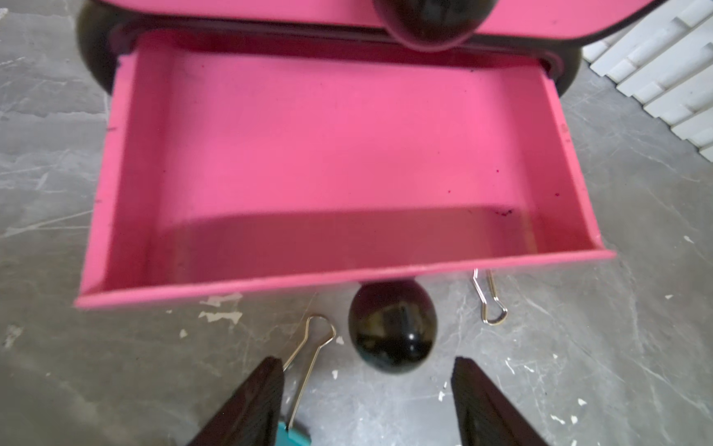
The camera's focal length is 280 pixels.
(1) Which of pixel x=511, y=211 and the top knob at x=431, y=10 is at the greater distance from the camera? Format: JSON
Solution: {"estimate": "pixel x=511, y=211"}
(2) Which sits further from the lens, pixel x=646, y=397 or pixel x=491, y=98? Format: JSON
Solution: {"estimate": "pixel x=646, y=397"}
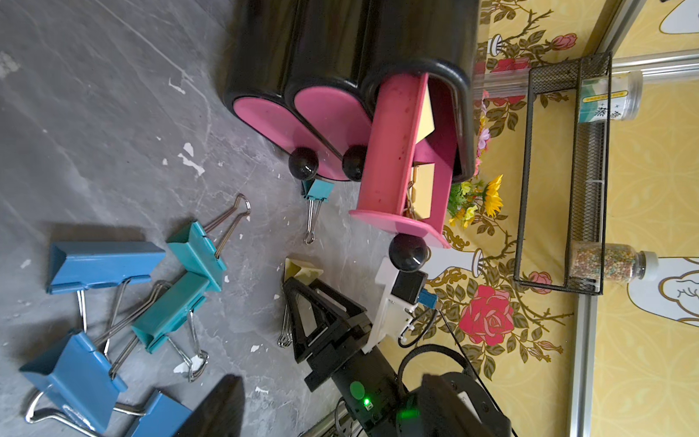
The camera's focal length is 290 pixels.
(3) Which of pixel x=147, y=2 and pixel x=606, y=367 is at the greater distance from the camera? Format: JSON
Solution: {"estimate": "pixel x=606, y=367"}
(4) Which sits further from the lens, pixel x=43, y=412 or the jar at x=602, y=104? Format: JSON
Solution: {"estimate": "jar at x=602, y=104"}
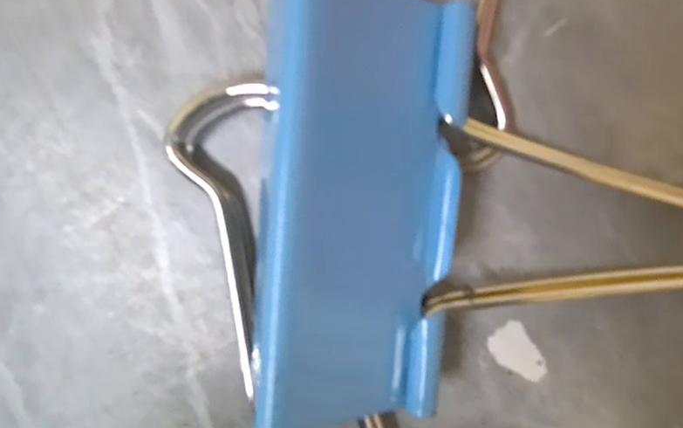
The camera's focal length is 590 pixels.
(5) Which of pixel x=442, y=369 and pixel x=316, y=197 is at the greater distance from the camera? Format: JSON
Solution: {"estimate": "pixel x=442, y=369"}
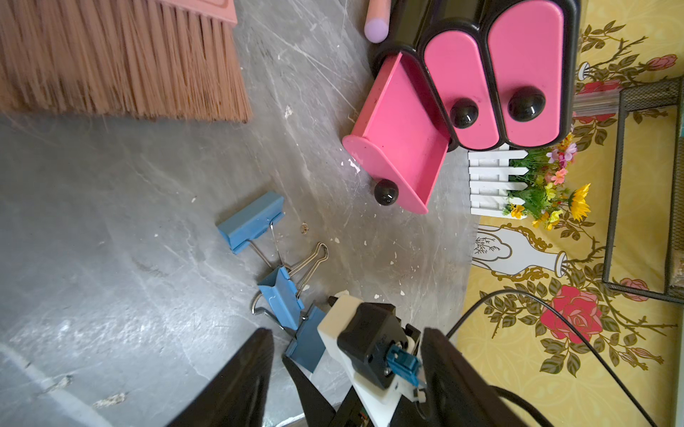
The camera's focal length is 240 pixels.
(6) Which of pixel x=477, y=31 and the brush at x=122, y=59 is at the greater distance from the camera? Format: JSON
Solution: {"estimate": "pixel x=477, y=31"}
